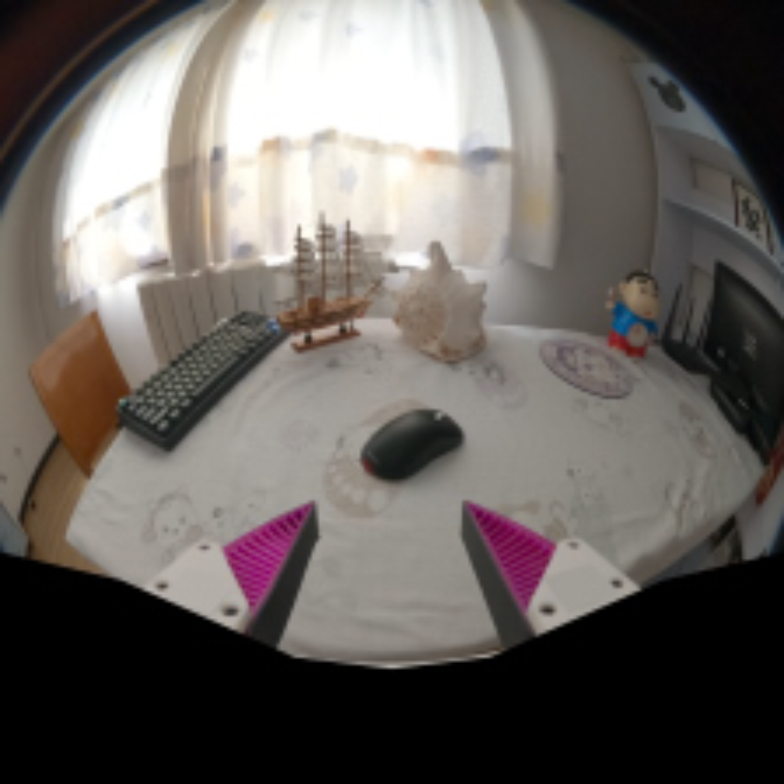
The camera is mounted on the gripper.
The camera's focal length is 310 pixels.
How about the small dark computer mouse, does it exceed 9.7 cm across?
no

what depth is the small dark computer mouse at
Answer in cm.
32.8 cm

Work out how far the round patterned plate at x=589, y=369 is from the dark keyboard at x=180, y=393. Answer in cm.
72.0 cm

